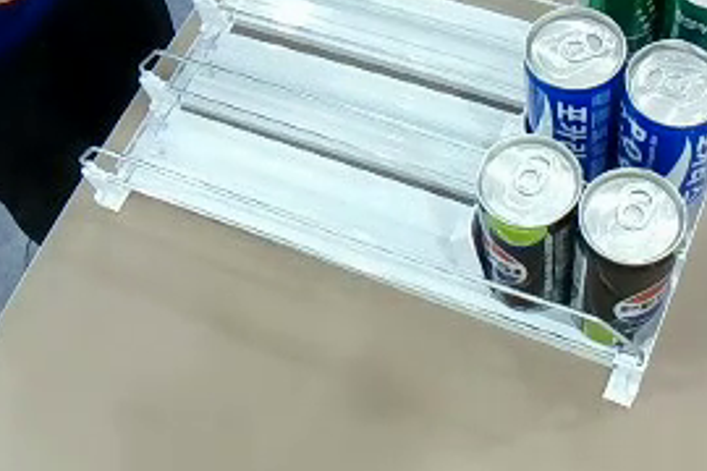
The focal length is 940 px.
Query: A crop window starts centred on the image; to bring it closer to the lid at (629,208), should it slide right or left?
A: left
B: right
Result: B
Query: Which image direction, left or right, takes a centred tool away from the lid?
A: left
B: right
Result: A
